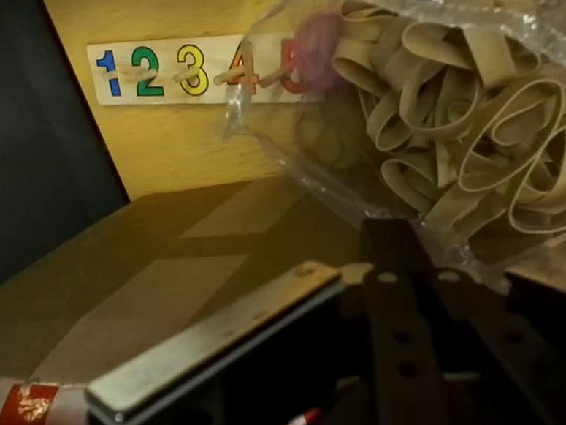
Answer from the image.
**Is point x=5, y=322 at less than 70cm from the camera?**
Yep

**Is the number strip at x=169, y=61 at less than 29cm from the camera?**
Nope

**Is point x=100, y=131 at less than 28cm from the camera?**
Nope

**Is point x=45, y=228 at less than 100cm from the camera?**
Yep

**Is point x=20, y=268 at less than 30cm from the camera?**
Nope

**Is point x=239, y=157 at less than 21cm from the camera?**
Nope

